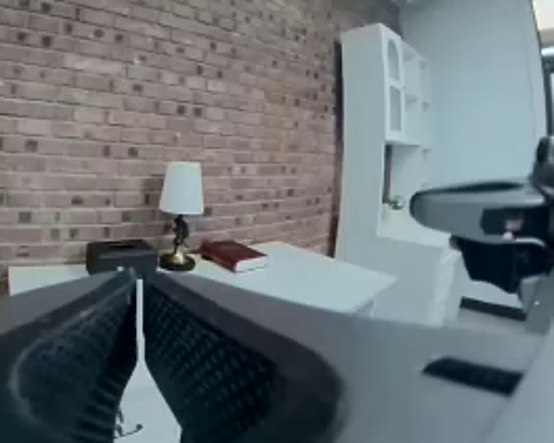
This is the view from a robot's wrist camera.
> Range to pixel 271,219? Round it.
Close to 1.64 meters.
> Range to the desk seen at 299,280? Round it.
Close to 1.20 meters.
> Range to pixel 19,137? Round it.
Close to 0.70 meters.
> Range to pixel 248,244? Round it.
Close to 1.55 meters.
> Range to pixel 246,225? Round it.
Close to 1.51 meters.
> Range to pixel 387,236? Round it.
Close to 1.82 meters.
